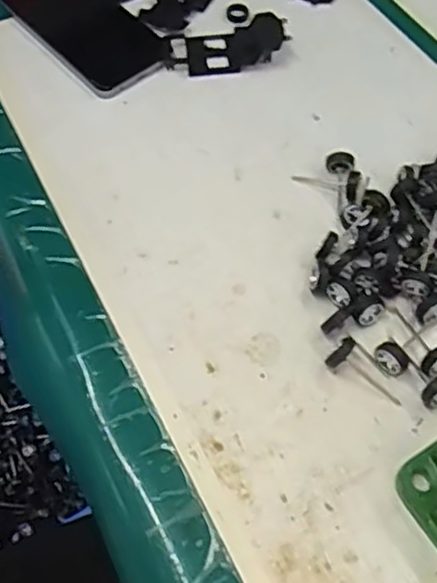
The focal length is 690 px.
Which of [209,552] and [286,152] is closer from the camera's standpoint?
[209,552]

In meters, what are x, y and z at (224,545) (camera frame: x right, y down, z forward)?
(0.003, 0.127, 0.360)

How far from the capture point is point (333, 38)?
0.55m

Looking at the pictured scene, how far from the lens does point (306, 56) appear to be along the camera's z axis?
0.54 metres

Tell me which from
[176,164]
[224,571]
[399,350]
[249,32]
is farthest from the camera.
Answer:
[249,32]

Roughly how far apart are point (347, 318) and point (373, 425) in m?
0.06

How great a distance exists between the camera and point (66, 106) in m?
0.51

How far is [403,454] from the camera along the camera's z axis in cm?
38.1

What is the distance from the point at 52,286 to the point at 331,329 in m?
0.18

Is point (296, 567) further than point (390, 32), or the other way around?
point (390, 32)

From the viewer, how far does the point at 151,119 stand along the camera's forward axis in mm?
503

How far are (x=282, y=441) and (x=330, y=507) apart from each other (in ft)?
0.14

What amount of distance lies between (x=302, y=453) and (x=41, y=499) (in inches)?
25.38

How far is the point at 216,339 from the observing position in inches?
16.37

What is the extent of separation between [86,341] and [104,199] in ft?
0.36

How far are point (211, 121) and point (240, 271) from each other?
13.0 centimetres

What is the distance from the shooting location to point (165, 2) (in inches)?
22.33

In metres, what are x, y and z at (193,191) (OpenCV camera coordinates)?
(-0.018, -0.069, 0.469)

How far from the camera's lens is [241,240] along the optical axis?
1.473 ft

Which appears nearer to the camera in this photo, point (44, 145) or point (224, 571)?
point (224, 571)

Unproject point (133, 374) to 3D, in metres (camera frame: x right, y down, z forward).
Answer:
(-0.050, 0.048, 0.404)

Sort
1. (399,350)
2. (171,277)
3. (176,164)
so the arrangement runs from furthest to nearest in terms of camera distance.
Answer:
(176,164) > (171,277) > (399,350)

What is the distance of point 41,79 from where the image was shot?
52.6 cm
